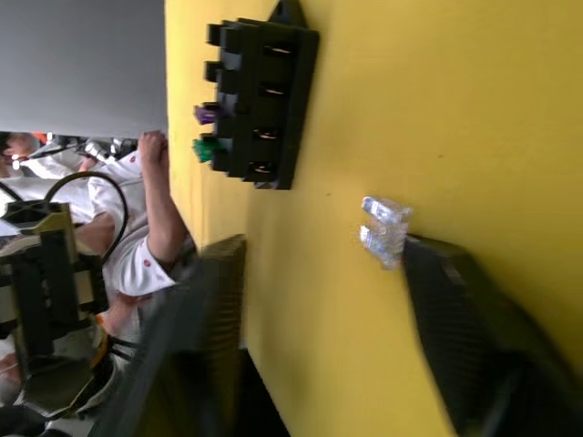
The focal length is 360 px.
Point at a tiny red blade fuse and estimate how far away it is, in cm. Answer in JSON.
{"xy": [383, 237], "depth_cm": 10.0}
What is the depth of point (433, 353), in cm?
8.1
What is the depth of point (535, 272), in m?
0.069
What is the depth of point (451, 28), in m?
0.083
